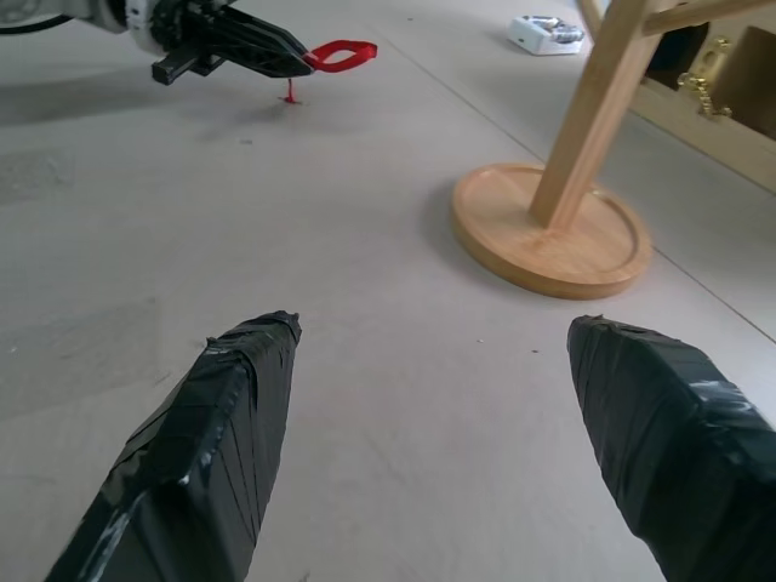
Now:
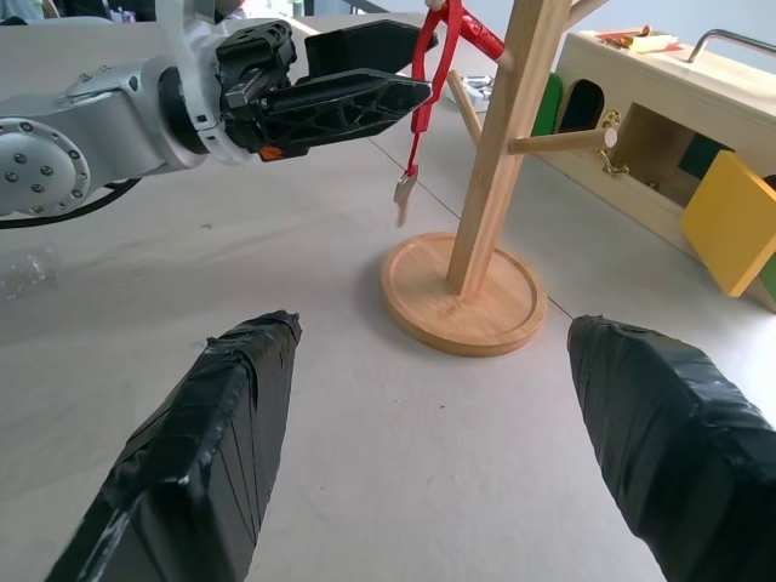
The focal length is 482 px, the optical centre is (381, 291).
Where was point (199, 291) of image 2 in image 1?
[239, 204]
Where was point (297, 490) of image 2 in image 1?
[365, 436]
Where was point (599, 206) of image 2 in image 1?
[689, 154]
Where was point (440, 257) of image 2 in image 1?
[519, 189]
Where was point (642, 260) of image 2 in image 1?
[747, 211]
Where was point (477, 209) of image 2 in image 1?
[593, 110]
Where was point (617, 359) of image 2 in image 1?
on the gripper
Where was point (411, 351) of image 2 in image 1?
[492, 287]
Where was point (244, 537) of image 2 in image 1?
on the gripper
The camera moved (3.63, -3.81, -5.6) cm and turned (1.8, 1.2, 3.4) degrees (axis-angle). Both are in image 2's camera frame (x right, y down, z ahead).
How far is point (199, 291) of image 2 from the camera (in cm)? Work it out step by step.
In image 1: (239, 204)
Lens distortion: small
Without the rotation = (239, 204) rotated by (-1.8, -1.2, -3.4) degrees = (224, 228)
Shift in y = 228 − 291 = -63 px
Pixels from centre = 228 − 291 = -63 px
Depth = (focal length × move down − pixels from centre × move ahead) / shift = (482 × (-3.81) − (-63) × (-5.6)) / (-63) = (-1836.42 − 352.8) / (-63) = -2189.22 / (-63) = 34.7 cm
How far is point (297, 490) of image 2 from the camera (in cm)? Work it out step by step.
In image 1: (365, 436)
Lens distortion: small
Without the rotation = (365, 436) rotated by (-1.8, -1.2, -3.4) degrees = (364, 454)
Shift in x = 364 − 297 = 67 px
Pixels from centre = 364 − 381 = -17 px
Depth = (focal length × move right − pixels from centre × move ahead) / shift = (482 × 3.63 − (-17) × (-5.6)) / 67 = (1749.66 − 95.2) / 67 = 1654.46 / 67 = 24.7 cm
